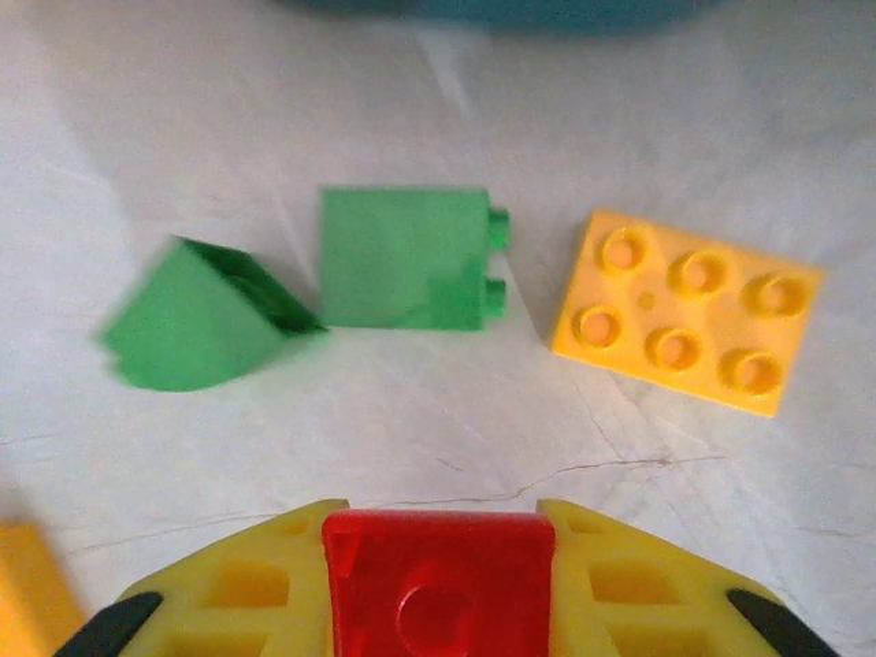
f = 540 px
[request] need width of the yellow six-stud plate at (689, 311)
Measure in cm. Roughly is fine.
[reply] 3
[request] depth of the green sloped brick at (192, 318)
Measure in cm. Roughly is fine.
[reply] 11
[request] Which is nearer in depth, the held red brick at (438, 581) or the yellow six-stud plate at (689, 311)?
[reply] held red brick
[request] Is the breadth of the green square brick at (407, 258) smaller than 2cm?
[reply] No.
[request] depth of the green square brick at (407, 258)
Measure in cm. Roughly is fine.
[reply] 12
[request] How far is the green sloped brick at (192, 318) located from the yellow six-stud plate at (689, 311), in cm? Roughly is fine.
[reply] 10
